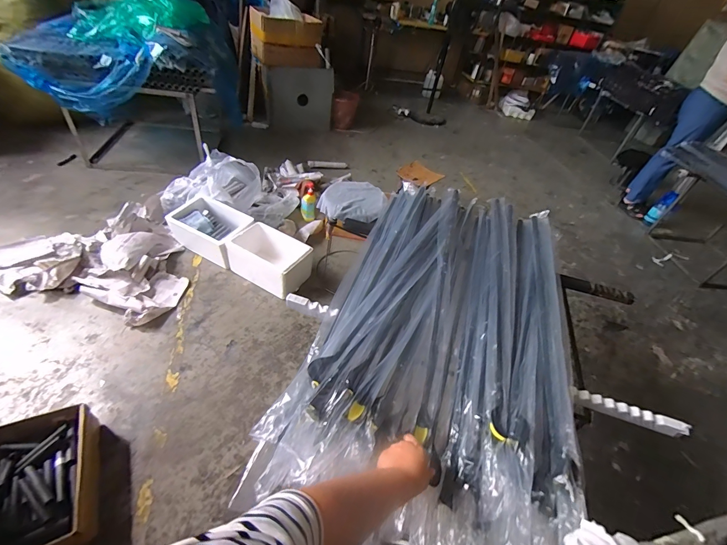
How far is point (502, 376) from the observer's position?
0.700 metres

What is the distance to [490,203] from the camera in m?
1.210

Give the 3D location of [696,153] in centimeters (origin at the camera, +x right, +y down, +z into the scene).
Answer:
(182.9, -65.3, 181.7)

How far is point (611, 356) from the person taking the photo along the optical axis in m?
1.449

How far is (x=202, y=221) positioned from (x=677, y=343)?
7.469 ft

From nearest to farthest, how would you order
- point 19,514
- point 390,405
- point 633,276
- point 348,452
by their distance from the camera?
point 348,452, point 390,405, point 19,514, point 633,276

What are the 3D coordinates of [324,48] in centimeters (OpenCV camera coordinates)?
(-27.0, -155.7, 232.1)

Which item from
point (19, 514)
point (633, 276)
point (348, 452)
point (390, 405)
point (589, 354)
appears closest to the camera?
point (348, 452)

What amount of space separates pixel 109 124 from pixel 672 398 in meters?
3.355

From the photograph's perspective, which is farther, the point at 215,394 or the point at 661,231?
the point at 661,231

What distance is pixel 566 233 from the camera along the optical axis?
211.6cm

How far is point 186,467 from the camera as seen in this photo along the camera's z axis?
980mm

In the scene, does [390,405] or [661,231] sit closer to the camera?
[390,405]

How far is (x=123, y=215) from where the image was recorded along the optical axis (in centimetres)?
173.7

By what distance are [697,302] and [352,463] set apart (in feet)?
7.085

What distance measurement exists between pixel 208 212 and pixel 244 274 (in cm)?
37.2

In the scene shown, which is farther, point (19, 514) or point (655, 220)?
point (655, 220)

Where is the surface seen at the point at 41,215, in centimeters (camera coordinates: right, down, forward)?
(-162.8, -28.7, 168.6)

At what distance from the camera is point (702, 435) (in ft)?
3.909

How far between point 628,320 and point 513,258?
43.09 inches

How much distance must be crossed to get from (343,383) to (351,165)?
6.713 ft

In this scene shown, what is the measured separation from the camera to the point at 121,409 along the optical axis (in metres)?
1.080

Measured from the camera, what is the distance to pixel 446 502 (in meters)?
0.559
